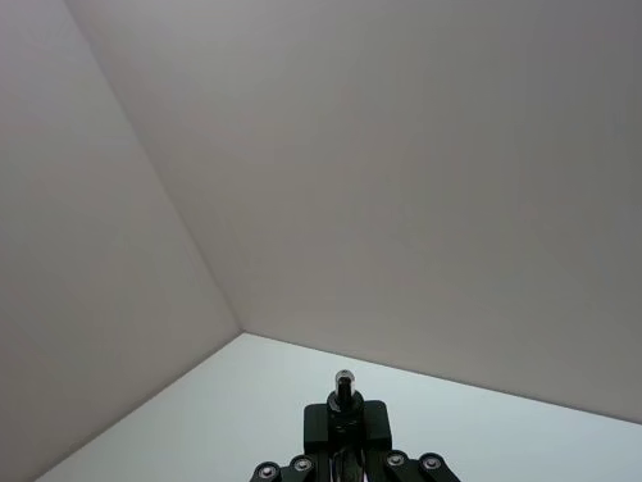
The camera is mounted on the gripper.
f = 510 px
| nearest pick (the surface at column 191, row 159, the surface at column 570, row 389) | The surface at column 570, row 389. |
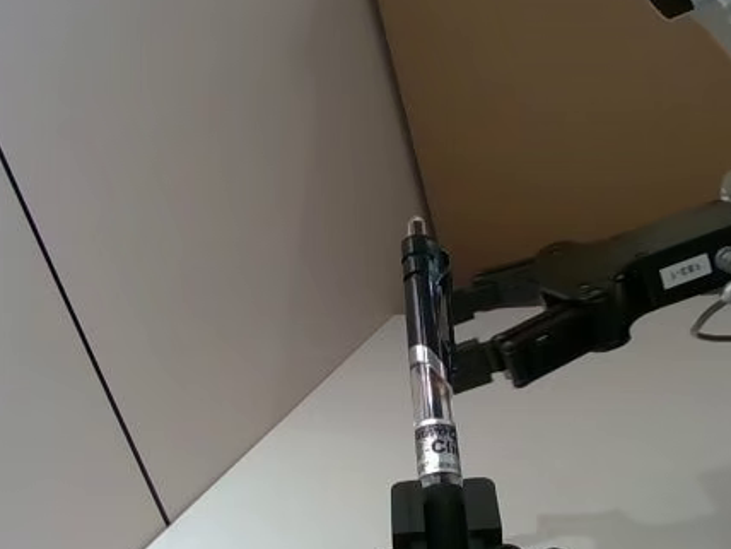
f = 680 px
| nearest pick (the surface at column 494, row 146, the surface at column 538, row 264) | The surface at column 538, row 264. |
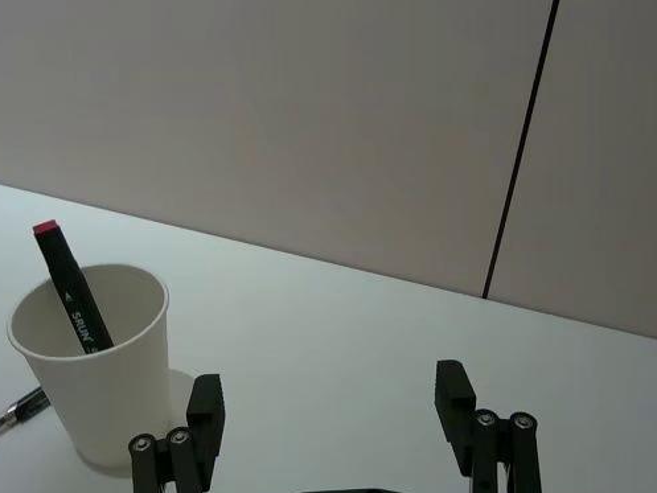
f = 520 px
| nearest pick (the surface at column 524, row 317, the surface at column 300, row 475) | The surface at column 300, row 475. |
